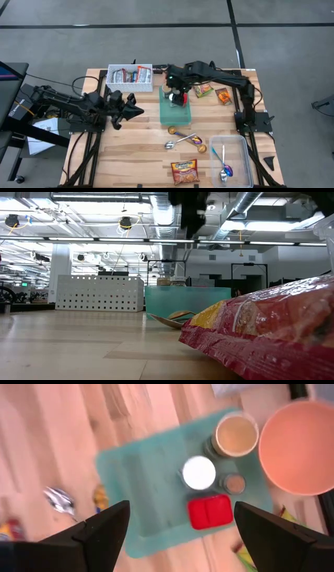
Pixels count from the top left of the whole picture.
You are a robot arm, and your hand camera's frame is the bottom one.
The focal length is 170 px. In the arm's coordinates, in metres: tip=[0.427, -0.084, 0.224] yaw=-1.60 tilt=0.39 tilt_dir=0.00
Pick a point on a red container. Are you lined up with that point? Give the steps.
Red container: at (209, 512)
Spot straight below the gripper: (174, 491)
Error right in the image ≈ 0.052 m
Error up in the image ≈ -0.027 m
Image right, in the arm's axes = (cos(yaw), sin(yaw)) = (cos(-1.60), sin(-1.60)) = (-0.029, -1.000)
Image up, in the arm's axes = (-sin(yaw), cos(yaw)) = (1.000, -0.029)
Move = error right * image right + error up * image up = 0.052 * (-0.029, -1.000) + (-0.027) * (1.000, -0.029) = (-0.029, -0.051) m
Target = tip + move = (0.427, -0.084) + (-0.029, -0.051) = (0.398, -0.135) m
Length of the move = sqrt((-0.029)^2 + (-0.051)^2) = 0.059 m
Lined up (within 0.02 m)? 0.059 >= 0.02, so no
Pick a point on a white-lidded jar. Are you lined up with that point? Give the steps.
White-lidded jar: at (199, 471)
Spot straight below the gripper: (174, 491)
Error right in the image ≈ 0.031 m
Error up in the image ≈ 0.032 m
Image right, in the arm's axes = (cos(yaw), sin(yaw)) = (cos(-1.60), sin(-1.60)) = (-0.029, -1.000)
Image up, in the arm's axes = (-sin(yaw), cos(yaw)) = (1.000, -0.029)
Move = error right * image right + error up * image up = 0.031 * (-0.029, -1.000) + 0.032 * (1.000, -0.029) = (0.031, -0.032) m
Target = tip + move = (0.427, -0.084) + (0.031, -0.032) = (0.458, -0.116) m
Length of the move = sqrt(0.031^2 + (-0.032)^2) = 0.045 m
Lined up (within 0.02 m)? 0.045 >= 0.02, so no
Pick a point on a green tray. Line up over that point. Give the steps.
Green tray: at (141, 488)
Spot straight below the gripper: (174, 491)
Error right in the image ≈ -0.068 m
Error up in the image ≈ 0.005 m
Image right, in the arm's axes = (cos(yaw), sin(yaw)) = (cos(-1.60), sin(-1.60)) = (-0.029, -1.000)
Image up, in the arm's axes = (-sin(yaw), cos(yaw)) = (1.000, -0.029)
Move = error right * image right + error up * image up = -0.068 * (-0.029, -1.000) + 0.005 * (1.000, -0.029) = (0.007, 0.068) m
Target = tip + move = (0.427, -0.084) + (0.007, 0.068) = (0.434, -0.016) m
Length of the move = sqrt(0.007^2 + 0.068^2) = 0.068 m
Lined up before moving (within 0.02 m)? 0.068 >= 0.02, so no
